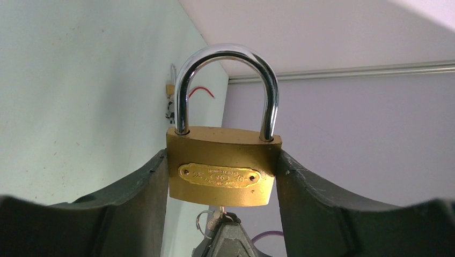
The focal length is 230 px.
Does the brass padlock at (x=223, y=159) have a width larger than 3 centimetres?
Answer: Yes
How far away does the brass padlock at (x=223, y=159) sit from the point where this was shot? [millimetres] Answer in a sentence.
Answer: Measured from the camera, the brass padlock at (x=223, y=159) is 132 millimetres away.
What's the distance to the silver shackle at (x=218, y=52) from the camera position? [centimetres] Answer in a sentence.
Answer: The silver shackle at (x=218, y=52) appears at a camera distance of 11.1 centimetres.
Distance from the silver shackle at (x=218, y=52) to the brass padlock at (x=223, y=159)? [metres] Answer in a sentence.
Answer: The segment joining the brass padlock at (x=223, y=159) and the silver shackle at (x=218, y=52) has a length of 0.058 metres.
